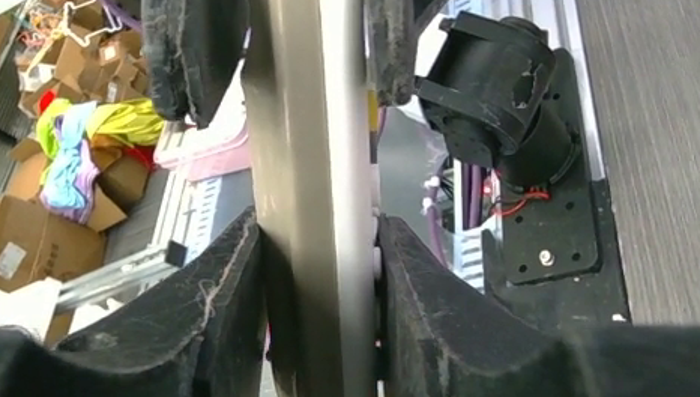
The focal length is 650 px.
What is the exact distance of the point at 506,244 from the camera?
49.7 cm

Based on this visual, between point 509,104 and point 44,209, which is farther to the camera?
point 44,209

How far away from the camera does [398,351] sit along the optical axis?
88mm

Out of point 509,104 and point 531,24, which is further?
point 531,24

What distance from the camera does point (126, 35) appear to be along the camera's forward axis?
3356 millimetres

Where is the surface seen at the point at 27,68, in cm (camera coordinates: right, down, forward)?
(-181.6, -73.2, 356.2)

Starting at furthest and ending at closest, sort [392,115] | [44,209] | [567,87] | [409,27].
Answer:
[44,209], [392,115], [567,87], [409,27]

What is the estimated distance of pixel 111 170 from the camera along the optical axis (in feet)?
8.710

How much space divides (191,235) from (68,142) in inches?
83.91

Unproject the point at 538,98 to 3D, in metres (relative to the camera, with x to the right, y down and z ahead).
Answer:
(0.120, -0.064, 0.414)

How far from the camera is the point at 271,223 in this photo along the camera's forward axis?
0.376 feet

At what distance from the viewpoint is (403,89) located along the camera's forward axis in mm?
91

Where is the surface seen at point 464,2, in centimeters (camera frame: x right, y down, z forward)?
(11.9, -20.3, 66.2)

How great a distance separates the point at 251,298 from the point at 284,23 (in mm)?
45

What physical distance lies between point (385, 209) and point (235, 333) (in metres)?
0.520

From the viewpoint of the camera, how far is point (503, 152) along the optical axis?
1.401 feet

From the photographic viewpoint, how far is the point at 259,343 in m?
0.114

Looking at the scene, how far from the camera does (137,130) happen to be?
266.3cm

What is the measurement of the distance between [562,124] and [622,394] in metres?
0.473

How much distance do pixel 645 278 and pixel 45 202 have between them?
2650 millimetres

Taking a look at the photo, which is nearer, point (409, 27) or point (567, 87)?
point (409, 27)

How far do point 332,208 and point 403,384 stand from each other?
0.032m

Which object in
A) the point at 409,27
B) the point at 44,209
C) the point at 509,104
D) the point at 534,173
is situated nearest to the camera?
the point at 409,27
